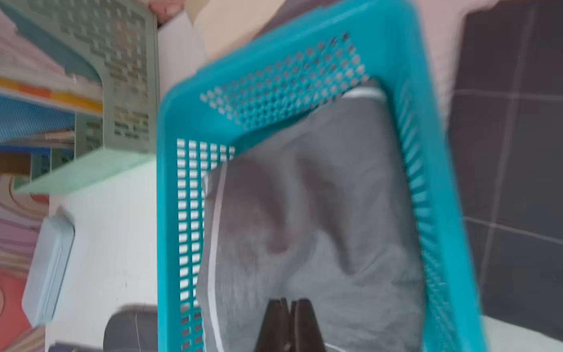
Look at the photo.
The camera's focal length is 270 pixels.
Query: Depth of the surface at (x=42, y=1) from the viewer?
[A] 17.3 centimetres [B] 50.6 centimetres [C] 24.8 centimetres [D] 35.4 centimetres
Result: [D]
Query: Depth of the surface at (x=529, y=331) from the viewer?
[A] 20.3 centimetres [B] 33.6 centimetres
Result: [A]
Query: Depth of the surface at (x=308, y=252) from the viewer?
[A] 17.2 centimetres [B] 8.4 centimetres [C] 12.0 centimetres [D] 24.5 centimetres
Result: [D]
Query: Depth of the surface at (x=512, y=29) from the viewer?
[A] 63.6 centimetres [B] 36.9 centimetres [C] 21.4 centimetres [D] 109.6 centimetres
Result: [C]
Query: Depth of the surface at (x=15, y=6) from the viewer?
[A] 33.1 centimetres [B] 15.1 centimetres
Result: [A]
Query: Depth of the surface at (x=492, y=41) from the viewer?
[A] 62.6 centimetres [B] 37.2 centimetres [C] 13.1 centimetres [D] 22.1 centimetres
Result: [D]
